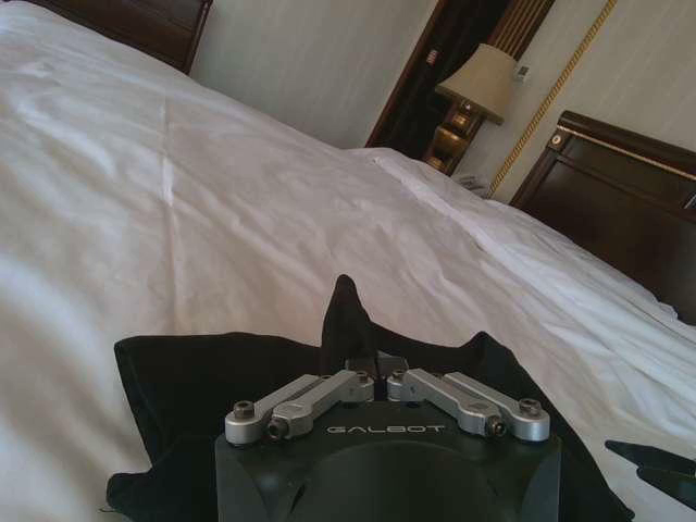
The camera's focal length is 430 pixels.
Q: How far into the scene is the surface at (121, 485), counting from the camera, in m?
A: Maybe 0.175m.
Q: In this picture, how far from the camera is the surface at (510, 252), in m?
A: 1.063m, roughly.
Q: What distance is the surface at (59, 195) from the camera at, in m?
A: The camera is 0.392m from the surface at (59, 195).
